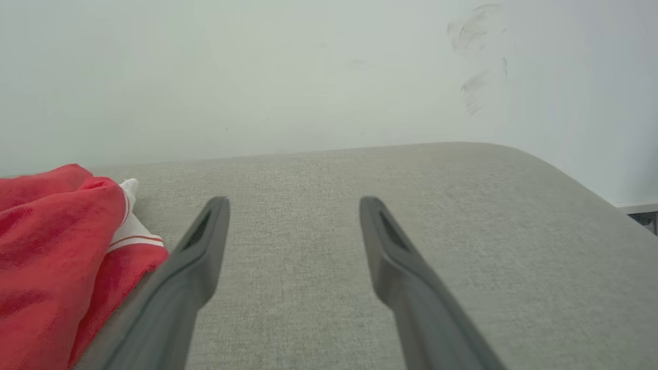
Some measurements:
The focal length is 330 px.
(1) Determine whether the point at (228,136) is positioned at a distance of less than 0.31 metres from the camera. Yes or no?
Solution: no
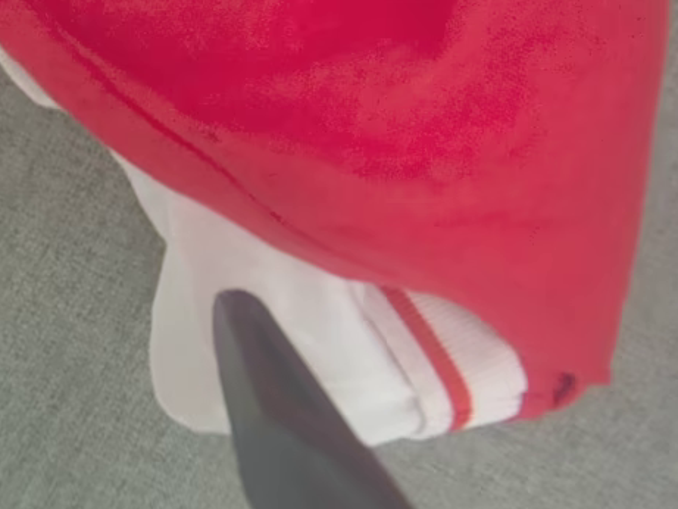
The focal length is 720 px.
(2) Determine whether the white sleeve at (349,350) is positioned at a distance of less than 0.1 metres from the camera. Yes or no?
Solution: no
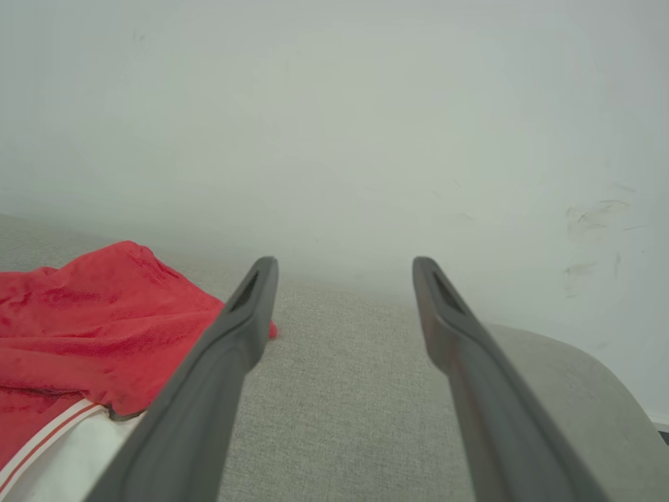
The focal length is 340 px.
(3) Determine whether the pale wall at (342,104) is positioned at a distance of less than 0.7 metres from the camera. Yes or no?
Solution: yes
